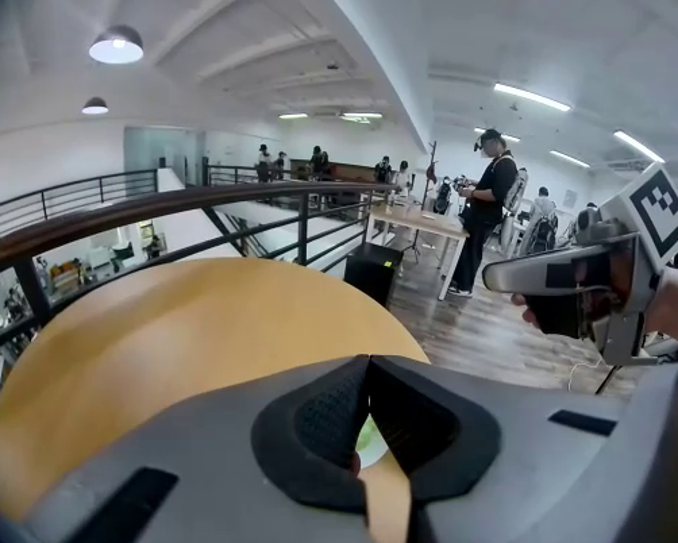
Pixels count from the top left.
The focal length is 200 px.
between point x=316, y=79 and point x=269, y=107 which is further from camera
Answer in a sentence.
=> In terms of distance to the camera, between point x=316, y=79 and point x=269, y=107 the larger belongs to point x=269, y=107.
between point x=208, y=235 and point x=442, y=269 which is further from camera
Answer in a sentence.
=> In terms of distance to the camera, between point x=208, y=235 and point x=442, y=269 the larger belongs to point x=208, y=235.
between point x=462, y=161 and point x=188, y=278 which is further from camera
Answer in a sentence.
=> In terms of distance to the camera, between point x=462, y=161 and point x=188, y=278 the larger belongs to point x=462, y=161.
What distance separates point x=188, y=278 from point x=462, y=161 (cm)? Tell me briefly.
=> The distance from point x=188, y=278 to point x=462, y=161 is 676 centimeters.
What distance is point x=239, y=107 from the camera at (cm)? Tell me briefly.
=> The camera sees point x=239, y=107 at a depth of 536 centimeters.
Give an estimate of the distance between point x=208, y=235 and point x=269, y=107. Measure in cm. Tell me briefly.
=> The distance of point x=208, y=235 from point x=269, y=107 is about 609 centimeters.
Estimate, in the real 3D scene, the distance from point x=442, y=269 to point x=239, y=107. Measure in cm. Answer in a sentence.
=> The direct distance between point x=442, y=269 and point x=239, y=107 works out to 778 centimeters.
